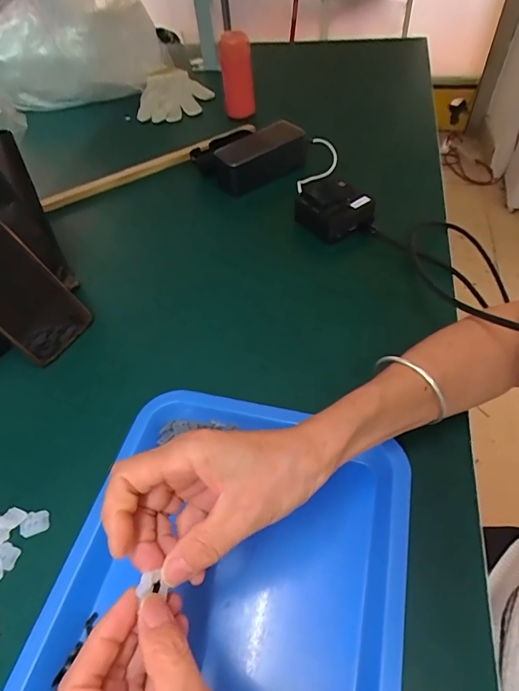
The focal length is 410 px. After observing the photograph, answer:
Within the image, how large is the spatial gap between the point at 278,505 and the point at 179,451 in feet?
0.202

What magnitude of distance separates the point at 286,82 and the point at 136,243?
63.6 centimetres

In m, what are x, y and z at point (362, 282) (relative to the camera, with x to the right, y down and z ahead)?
(0.134, -0.083, 0.539)

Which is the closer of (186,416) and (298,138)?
(186,416)

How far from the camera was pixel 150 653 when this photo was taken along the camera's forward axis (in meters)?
0.195

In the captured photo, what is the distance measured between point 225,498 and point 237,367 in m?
0.522

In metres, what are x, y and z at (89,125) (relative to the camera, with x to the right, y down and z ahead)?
(-0.307, -0.395, 0.741)

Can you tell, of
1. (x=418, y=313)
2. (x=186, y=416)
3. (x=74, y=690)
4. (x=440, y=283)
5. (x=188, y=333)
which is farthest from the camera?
(x=188, y=333)

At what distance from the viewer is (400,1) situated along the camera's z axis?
5.002ft

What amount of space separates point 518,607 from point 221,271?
521mm

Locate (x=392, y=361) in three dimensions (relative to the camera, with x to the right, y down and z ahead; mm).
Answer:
(100, 12, 312)

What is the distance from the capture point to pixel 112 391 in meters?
0.787

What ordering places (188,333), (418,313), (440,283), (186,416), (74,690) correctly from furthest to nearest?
(188,333), (418,313), (440,283), (186,416), (74,690)

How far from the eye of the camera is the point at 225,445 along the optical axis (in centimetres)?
23.3

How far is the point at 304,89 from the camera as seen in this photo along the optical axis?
98.3 cm

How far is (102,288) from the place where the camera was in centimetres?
69.6

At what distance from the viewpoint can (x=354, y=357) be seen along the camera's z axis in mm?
651

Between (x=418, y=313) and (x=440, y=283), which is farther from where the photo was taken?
(x=418, y=313)

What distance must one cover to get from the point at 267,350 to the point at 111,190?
347 millimetres

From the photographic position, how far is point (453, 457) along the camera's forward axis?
0.342 meters

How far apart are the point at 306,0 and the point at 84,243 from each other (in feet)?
5.650

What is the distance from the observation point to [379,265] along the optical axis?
0.502 metres
